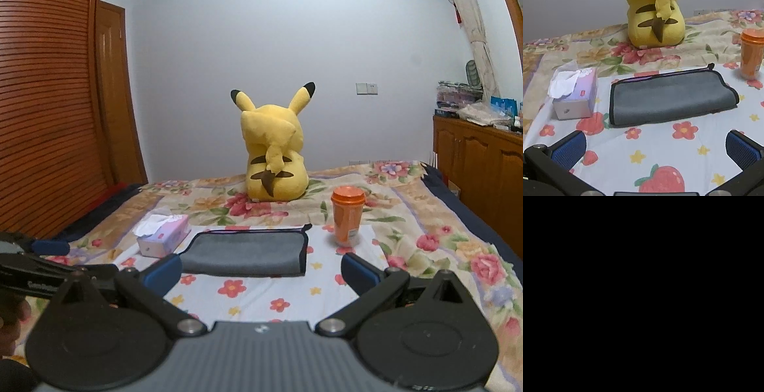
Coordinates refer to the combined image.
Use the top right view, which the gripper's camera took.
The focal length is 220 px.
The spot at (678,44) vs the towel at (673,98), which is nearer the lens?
towel at (673,98)
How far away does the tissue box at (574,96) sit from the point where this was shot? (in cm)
48.0
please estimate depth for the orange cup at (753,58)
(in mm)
524
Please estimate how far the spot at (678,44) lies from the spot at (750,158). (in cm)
78.0
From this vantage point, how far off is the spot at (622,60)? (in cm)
77.4
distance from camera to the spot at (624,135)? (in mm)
444
